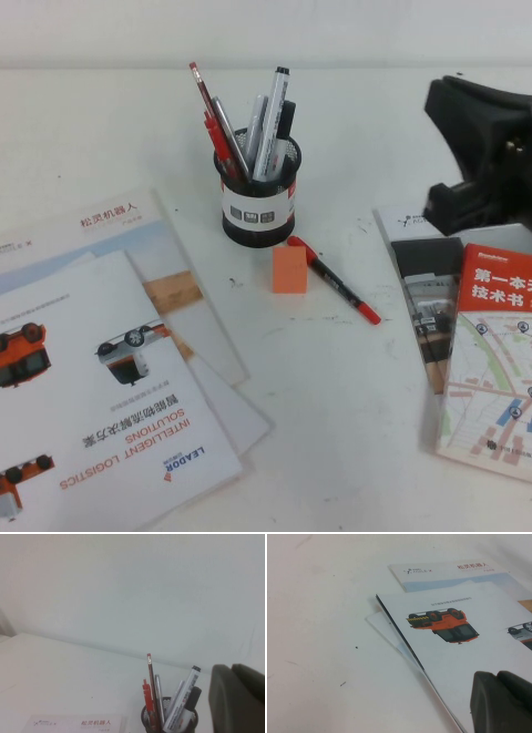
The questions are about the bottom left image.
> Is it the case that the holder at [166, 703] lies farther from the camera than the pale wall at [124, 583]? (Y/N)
N
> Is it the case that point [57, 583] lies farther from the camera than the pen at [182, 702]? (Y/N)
Y
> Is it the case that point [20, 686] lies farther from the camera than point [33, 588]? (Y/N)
N
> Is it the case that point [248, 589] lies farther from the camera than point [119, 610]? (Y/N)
N
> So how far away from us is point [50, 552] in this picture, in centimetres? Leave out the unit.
68.1
